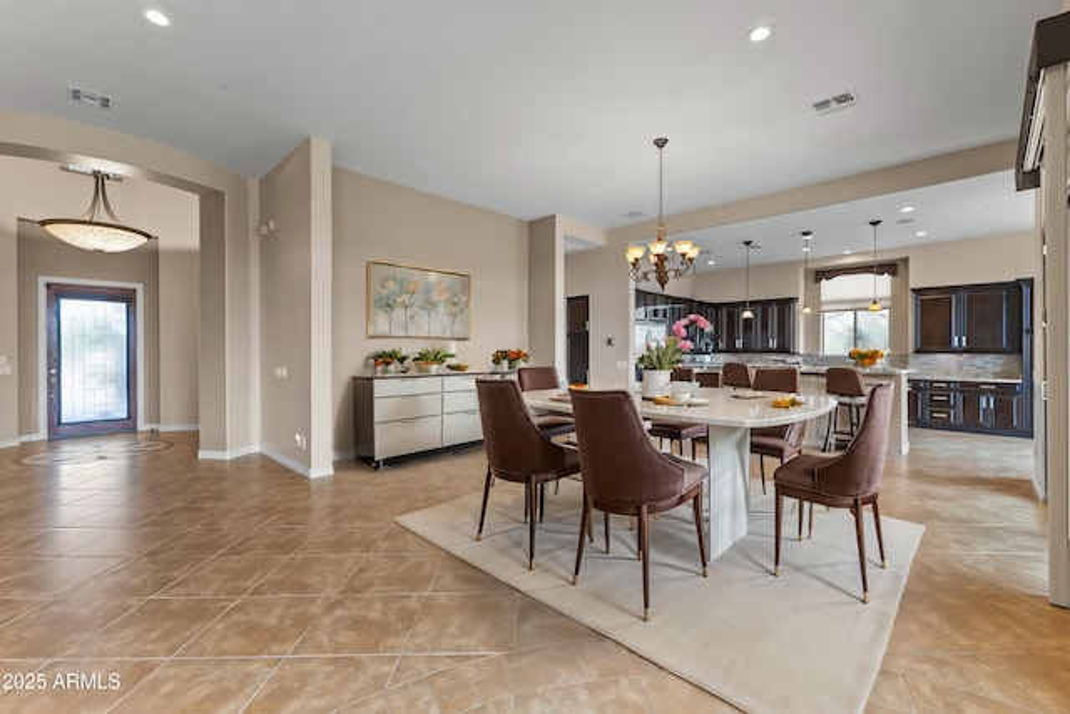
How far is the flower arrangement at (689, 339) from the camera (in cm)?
294.2
